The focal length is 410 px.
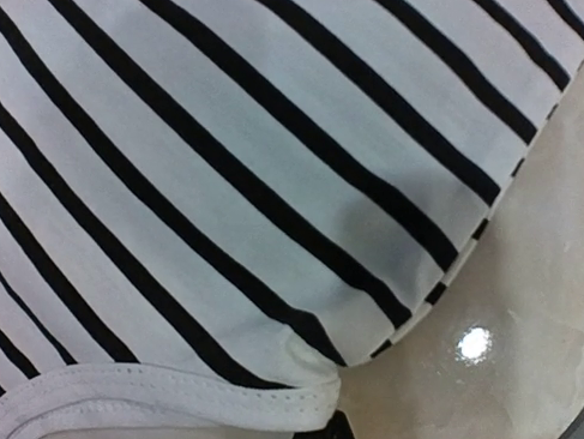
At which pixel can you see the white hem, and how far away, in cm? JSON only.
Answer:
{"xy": [314, 392], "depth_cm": 9.2}

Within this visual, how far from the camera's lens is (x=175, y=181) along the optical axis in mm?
96

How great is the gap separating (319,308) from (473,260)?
39 millimetres

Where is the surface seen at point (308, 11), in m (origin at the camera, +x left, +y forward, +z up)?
(-0.004, 0.093, 0.052)

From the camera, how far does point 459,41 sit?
0.089m

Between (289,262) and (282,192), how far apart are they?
0.016 m

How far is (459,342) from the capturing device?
9.1cm

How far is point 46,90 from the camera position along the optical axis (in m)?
0.100

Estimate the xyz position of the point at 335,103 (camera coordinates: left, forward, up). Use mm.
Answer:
(-10, 92, 27)

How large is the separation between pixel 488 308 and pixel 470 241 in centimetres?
1.8

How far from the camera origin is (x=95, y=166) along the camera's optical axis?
98 millimetres

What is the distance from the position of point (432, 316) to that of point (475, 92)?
0.182 ft

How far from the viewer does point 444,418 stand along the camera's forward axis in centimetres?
9.2

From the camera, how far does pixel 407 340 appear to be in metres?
0.093

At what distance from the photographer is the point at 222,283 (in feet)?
0.312
